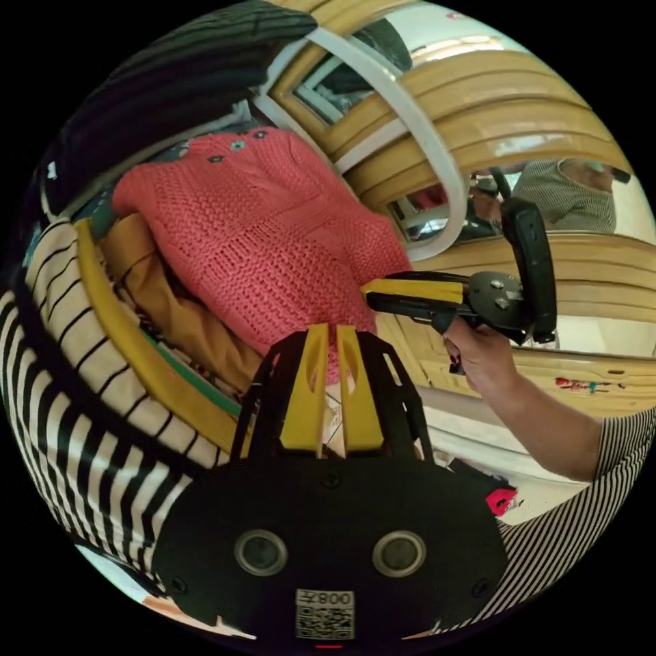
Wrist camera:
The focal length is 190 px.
How far away from the viewer does pixel (296, 478) sit? Report lengths in centimeters. No need to be exact. Don't use digits. five centimetres
How far away from the viewer does pixel (423, 475) sit? Report lengths in centimeters. No need to be exact. Don't use digits. five centimetres
How far away from the viewer does pixel (365, 447) sit? Report lengths in centimeters. No need to be exact. Don't use digits. six centimetres
How far away from the viewer does pixel (326, 474) sit? Report lengths in centimeters. No need to be exact. Don't use digits. five centimetres
How far away from the viewer does pixel (308, 490) sit? Report lengths in centimeters. No need to be exact. Don't use digits. four centimetres
How far away from the viewer does pixel (417, 474) sit? Report lengths in centimeters. No need to be exact. Don't use digits. five centimetres
